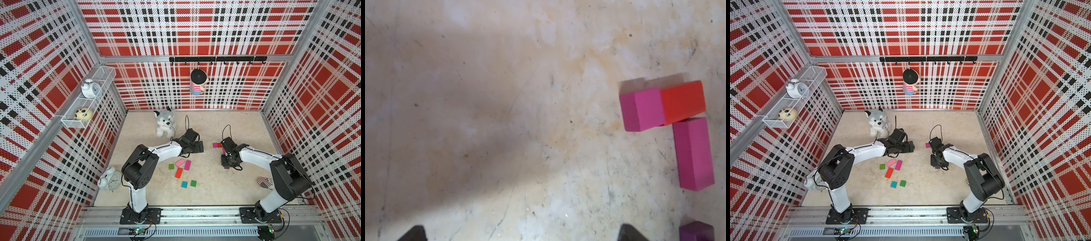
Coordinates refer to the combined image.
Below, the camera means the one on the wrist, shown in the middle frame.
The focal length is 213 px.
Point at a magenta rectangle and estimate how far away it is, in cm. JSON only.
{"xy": [694, 155], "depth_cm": 19.4}
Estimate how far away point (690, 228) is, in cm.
20.1
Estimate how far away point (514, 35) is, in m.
0.147
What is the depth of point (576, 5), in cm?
16.7
